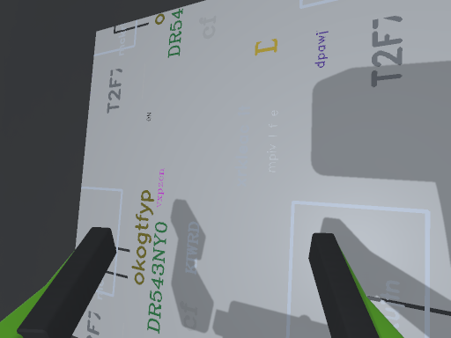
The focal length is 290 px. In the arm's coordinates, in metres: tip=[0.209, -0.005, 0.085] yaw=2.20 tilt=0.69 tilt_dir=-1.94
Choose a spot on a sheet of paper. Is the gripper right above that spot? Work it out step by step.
Sheet of paper: pixel (269, 165)
Going straight down, the gripper lands at: (247, 233)
Gap right in the image ≈ 0.012 m
Gap up in the image ≈ 0.033 m
Image right, in the arm's axes = (cos(yaw), sin(yaw)) = (cos(2.20), sin(2.20)) = (-0.589, 0.808)
Image up, in the arm's axes = (-sin(yaw), cos(yaw)) = (-0.808, -0.589)
Move = gap right × image right + gap up × image up = 0.012 × (-0.589, 0.808) + 0.033 × (-0.808, -0.589) = (-0.034, -0.010) m
New position = tip + move = (0.209, -0.005) + (-0.034, -0.010) = (0.175, -0.015) m
Length of the move = √((-0.034)² + (-0.010)²) = 0.035 m
Lined up (within 0.02 m)? 0.035 ≥ 0.02, so no
